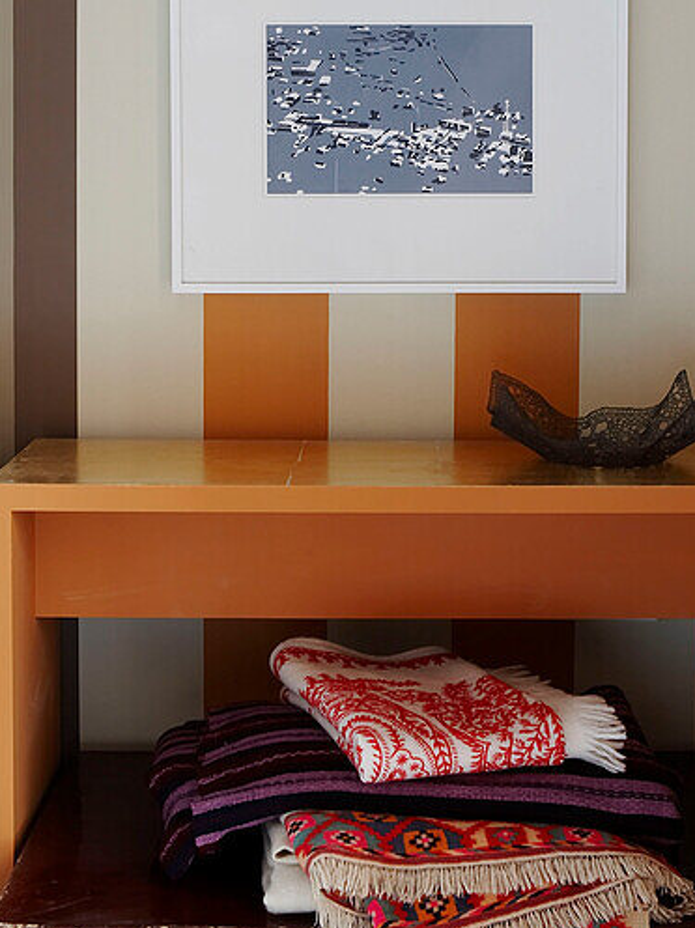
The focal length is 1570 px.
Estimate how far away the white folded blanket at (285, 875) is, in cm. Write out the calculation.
Opposite edges: (270, 823), (295, 916)
Actual size ≈ 9.7 cm
Size in pixels = √((295 − 270)² + (916 − 823)²) = 96 px
Distance = focal length × actual size / size in pixels = 1570 × 9.7 / 96 = 158.6 cm
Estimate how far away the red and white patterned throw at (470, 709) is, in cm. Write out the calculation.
Opposite edges: (283, 695), (625, 728)
Actual size ≈ 37.2 cm
Size in pixels = √((625 − 283)² + (728 − 695)²) = 344 px
Distance = focal length × actual size / size in pixels = 1570 × 37.2 / 344 = 169.8 cm
